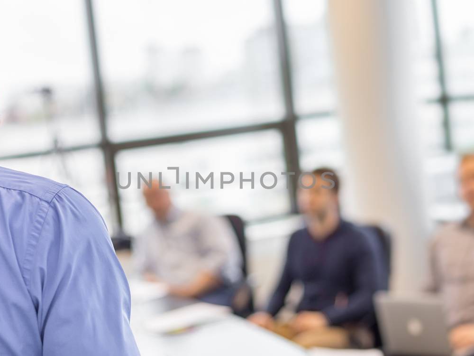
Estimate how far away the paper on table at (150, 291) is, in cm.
335.7
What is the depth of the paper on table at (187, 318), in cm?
272.5
